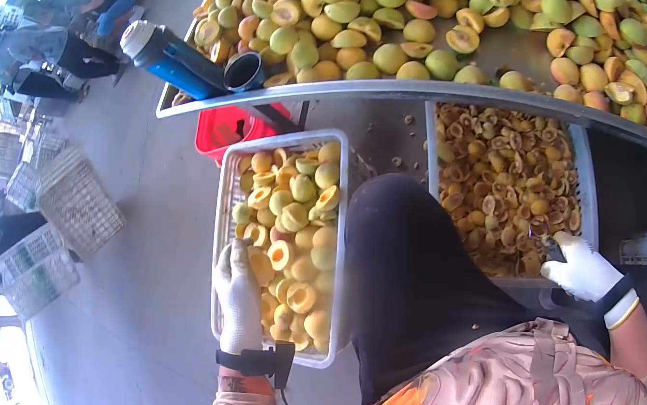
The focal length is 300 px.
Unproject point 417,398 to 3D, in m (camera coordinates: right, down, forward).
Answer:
(0.086, 0.174, 0.218)

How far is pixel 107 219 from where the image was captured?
1.281 meters

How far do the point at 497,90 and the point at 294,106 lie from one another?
0.643 metres

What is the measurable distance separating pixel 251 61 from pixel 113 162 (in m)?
1.668

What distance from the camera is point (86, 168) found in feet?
3.526

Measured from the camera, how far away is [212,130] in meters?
0.912

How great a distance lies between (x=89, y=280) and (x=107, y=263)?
0.822ft

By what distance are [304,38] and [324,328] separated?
598 millimetres

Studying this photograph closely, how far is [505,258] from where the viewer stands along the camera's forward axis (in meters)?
0.515

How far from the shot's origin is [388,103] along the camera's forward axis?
2.995 ft

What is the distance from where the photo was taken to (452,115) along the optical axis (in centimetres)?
60.2

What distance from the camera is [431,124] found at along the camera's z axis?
571 mm

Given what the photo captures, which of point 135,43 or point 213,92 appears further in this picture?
point 213,92

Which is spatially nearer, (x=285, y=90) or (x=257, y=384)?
(x=257, y=384)

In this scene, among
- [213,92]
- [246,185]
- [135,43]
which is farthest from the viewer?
[246,185]

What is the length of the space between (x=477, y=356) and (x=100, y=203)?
5.281ft

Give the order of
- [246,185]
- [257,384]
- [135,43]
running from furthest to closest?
[246,185] > [135,43] > [257,384]

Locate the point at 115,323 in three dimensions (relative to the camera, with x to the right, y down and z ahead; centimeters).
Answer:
(-118.8, 63.9, 128.5)

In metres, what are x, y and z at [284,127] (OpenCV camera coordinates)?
(-0.111, -0.218, 0.835)

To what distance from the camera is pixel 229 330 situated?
14.33 inches

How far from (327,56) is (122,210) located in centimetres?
147.0

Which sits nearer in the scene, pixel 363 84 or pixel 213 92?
pixel 363 84

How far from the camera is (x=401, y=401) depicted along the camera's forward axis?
0.743ft
